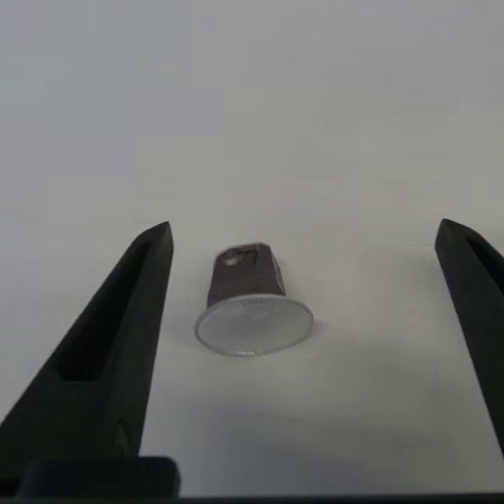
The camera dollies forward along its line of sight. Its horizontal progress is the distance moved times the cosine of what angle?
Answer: Approximately 69 degrees.
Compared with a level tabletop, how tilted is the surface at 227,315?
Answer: Approximately 69 degrees.
